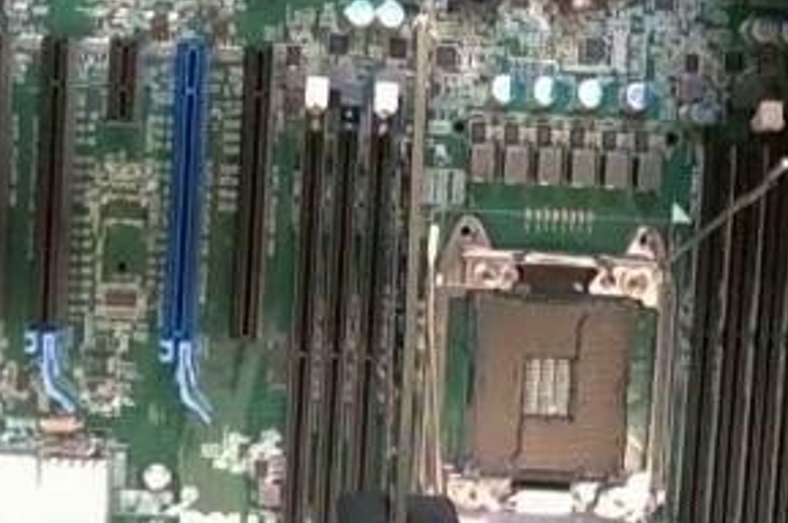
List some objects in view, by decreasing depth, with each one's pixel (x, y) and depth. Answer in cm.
black RAM slot: [377, 325], 33.2 cm
black RAM slot: [254, 167], 32.7 cm
blue PCIe slot: [192, 58], 32.4 cm
black RAM slot: [124, 55], 32.2 cm
black RAM slot: [58, 55], 32.1 cm

